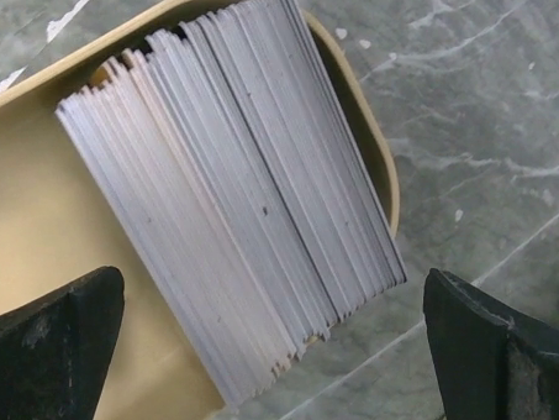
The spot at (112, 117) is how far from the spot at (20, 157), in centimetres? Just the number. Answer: 6.1
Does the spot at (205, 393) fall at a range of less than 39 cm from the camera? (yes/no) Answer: yes
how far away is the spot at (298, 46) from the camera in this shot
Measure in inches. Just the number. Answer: 5.1
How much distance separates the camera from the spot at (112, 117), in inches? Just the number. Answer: 4.6
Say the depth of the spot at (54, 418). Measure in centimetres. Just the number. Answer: 10.7
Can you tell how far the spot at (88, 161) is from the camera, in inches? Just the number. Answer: 4.6
